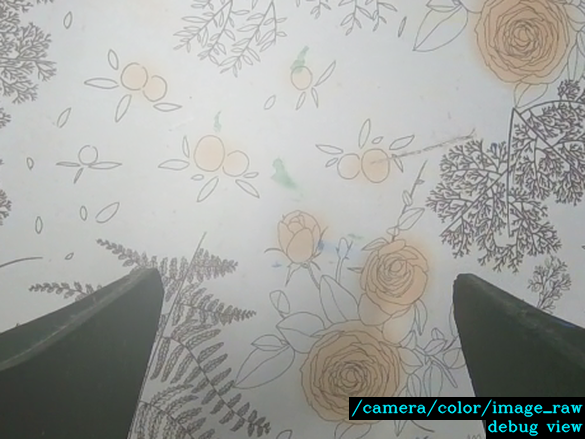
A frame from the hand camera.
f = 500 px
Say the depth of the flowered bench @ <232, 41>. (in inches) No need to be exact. 7in
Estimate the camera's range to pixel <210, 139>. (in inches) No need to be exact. 7in
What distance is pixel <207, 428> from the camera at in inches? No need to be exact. 7in
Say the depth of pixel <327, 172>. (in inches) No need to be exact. 7in
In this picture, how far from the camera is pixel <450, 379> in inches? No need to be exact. 8in
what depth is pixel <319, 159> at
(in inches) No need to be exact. 7in
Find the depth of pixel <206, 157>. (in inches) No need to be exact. 7in
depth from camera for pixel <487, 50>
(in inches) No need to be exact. 7in
